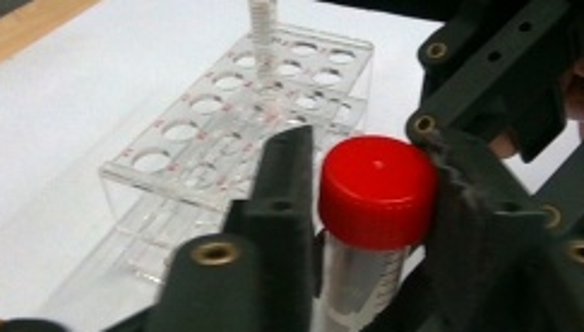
Between point column 162, row 10 and the transfer tube at column 366, row 236, the greater distance from the camera belongs to point column 162, row 10.
Measured from the camera, the closer of point column 481, row 174 and point column 508, row 46 is point column 481, row 174.
From the camera's viewpoint, the farther of point column 356, row 73 and point column 498, row 169 is point column 356, row 73.
